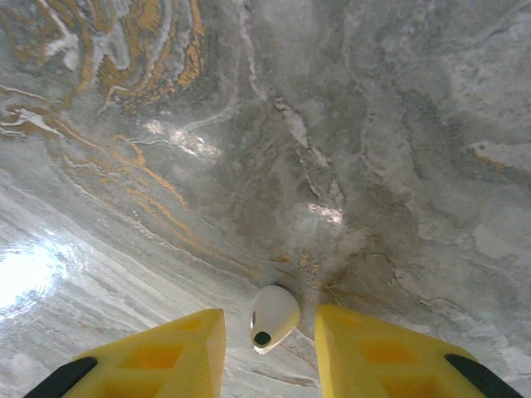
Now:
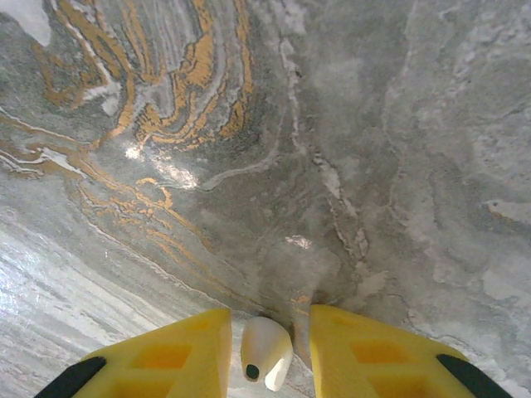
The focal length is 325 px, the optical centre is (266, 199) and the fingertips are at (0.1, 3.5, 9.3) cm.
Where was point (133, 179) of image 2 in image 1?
[105, 136]
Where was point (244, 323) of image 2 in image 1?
[230, 283]
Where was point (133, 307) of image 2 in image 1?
[126, 266]
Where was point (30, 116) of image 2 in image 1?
[3, 77]
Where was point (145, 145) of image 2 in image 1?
[110, 100]
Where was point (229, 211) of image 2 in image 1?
[199, 165]
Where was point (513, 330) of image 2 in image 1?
[514, 292]
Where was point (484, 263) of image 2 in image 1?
[474, 216]
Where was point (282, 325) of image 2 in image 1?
[266, 286]
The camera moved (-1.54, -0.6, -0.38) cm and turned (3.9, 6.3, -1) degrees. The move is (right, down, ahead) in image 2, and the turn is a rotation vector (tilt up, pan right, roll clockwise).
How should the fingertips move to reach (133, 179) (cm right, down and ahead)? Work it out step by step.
Same point in image 1: (105, 136)
Lens distortion: small
Without the rotation = (105, 136) rotated by (-3.9, -6.3, 1) degrees = (61, 152)
Parallax in x = 61 - 133 = -72 px
Pixels from centre = 61 - 266 = -205 px
Depth = (focal length × move right - pixels from centre × move ahead) / parallax = (325 × (-1.54) - (-205) × (-0.38)) / (-72) = (-500.5 - 77.9) / (-72) = -578.4 / (-72) = 8.0 cm
Right of the camera = (x - centre x) × depth / focal length = (133 - 266) × 8.0 / 325 = -3.3 cm
Down from the camera = (y - centre y) × depth / focal length = (179 - 199) × 8.0 / 325 = -0.5 cm
Offset = (right, down, depth) - fingertips = (-3.3, -0.5, 8.0) - (0.1, 3.5, 9.3) = (-3.4, -4.0, -1.3) cm
Would the fingertips close on that exact spot? no
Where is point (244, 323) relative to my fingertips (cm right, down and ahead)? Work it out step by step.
Same point in image 1: (230, 283)
Lens distortion: small
Without the rotation = (230, 283) rotated by (-3.9, -6.3, 1) degrees = (190, 308)
Parallax in x = 190 - 244 = -54 px
Pixels from centre = 190 - 266 = -76 px
Depth = (focal length × move right - pixels from centre × move ahead) / parallax = (325 × (-1.54) - (-76) × (-0.38)) / (-54) = (-500.5 - 28.88) / (-54) = -529.38 / (-54) = 9.8 cm
Right of the camera = (x - centre x) × depth / focal length = (244 - 266) × 9.8 / 325 = -0.7 cm
Down from the camera = (y - centre y) × depth / focal length = (323 - 199) × 9.8 / 325 = 3.7 cm
Offset = (right, down, depth) - fingertips = (-0.7, 3.7, 9.8) - (0.1, 3.5, 9.3) = (-0.8, 0.2, 0.5) cm
Would the fingertips close on that exact spot? yes
